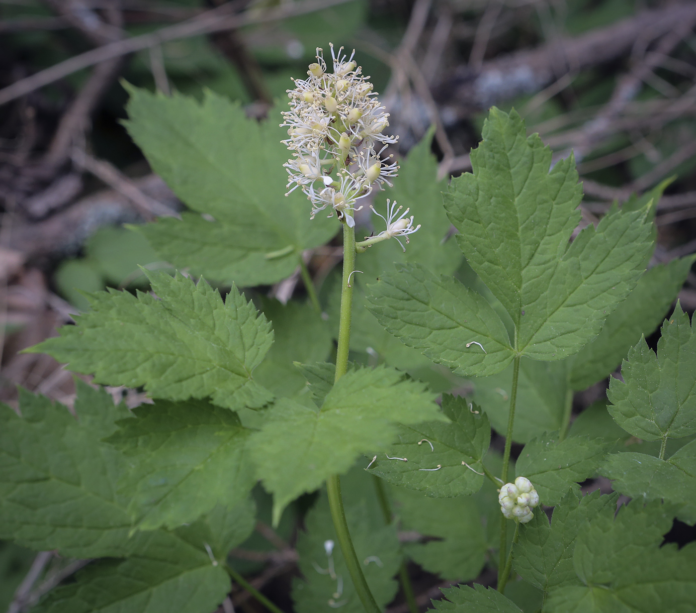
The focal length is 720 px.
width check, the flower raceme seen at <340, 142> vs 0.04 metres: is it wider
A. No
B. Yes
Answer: A
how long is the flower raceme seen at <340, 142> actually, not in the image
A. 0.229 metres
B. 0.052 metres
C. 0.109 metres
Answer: B
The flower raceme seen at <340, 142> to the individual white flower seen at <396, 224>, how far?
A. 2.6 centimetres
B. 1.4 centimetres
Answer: A
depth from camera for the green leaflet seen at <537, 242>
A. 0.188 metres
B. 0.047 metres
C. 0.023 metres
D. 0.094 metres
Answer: A
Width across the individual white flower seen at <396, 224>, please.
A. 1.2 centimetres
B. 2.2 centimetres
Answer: A
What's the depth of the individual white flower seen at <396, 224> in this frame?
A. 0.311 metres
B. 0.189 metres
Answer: B
